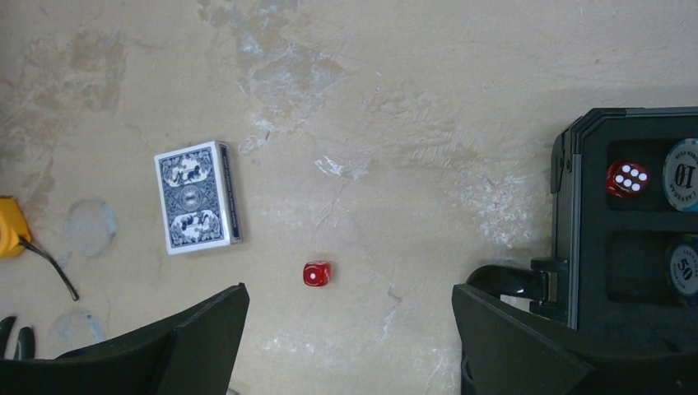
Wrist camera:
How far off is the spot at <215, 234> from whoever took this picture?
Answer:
30.2 cm
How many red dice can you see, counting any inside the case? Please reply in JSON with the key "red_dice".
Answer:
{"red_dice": 2}
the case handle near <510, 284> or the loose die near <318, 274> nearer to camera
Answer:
the case handle
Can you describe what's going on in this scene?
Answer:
A worn, scuffed beige surface is seen from above, with two dark gripper fingers reaching in from the bottom edge. A blue and white patterned card box sits on the left and a black case holding round chips is on the right. Part of something yellow with a dark strap shows at the left edge.
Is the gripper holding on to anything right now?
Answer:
No, its fingers are open with nothing held between them.
